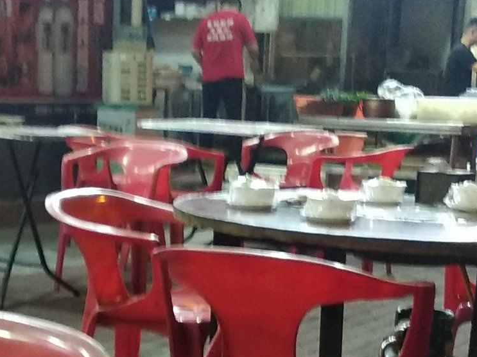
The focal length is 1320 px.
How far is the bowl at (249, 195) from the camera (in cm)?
344.2
